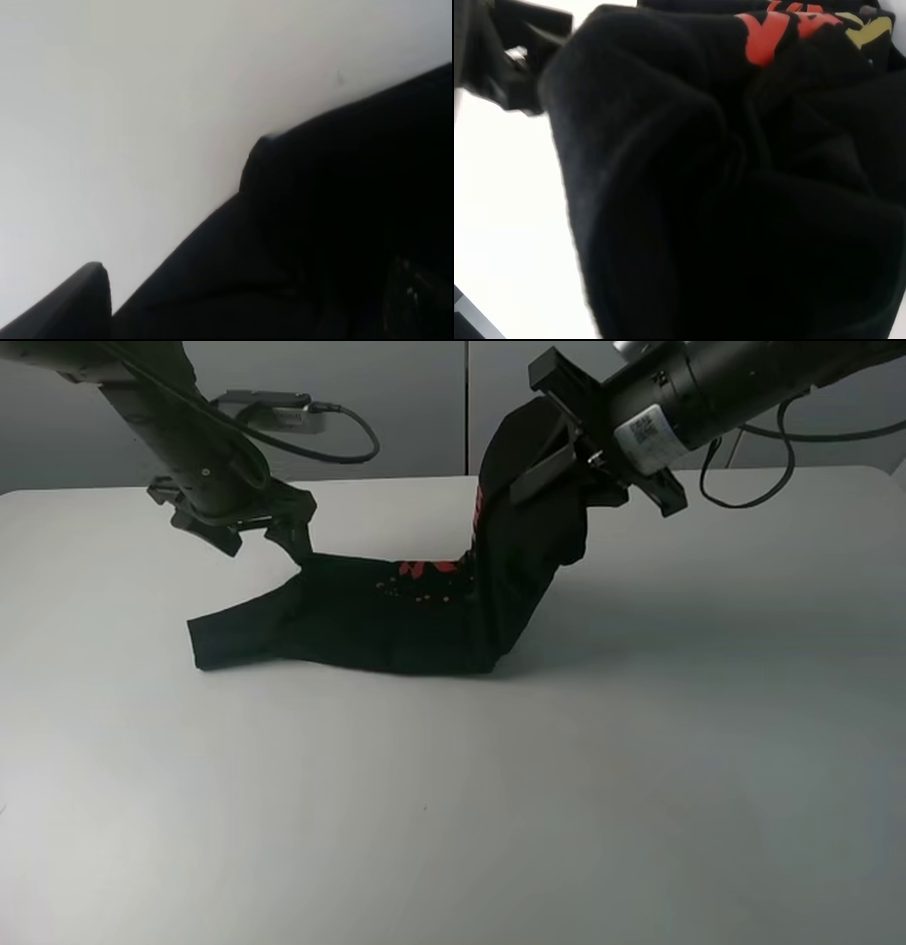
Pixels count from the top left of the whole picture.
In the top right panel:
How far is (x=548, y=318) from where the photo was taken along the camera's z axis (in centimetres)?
54.4

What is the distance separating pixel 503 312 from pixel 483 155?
0.689ft

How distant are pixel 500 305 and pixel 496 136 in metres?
0.226

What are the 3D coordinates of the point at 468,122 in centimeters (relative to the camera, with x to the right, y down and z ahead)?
(-28.8, -6.3, 64.3)

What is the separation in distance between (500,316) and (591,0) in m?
0.433

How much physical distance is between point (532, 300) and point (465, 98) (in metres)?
0.290

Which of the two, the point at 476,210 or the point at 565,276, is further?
the point at 476,210

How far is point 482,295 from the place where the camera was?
667mm

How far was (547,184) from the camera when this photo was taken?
521mm

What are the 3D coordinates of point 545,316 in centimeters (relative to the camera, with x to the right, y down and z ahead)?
(-15.7, 17.1, 54.8)

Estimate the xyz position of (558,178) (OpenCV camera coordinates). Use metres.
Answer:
(-0.131, 0.010, 0.503)

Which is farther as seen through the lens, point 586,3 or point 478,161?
point 478,161

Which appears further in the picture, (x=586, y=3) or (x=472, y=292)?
(x=472, y=292)

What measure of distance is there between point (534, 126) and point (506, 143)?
71mm

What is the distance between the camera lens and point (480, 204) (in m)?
0.642

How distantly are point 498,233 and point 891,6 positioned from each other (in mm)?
533

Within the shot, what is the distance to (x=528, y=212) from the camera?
1.829 ft

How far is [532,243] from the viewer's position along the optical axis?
55.6cm

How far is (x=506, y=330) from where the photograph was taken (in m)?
0.624

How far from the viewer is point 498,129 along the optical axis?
0.594m

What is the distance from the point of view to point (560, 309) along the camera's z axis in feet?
1.716
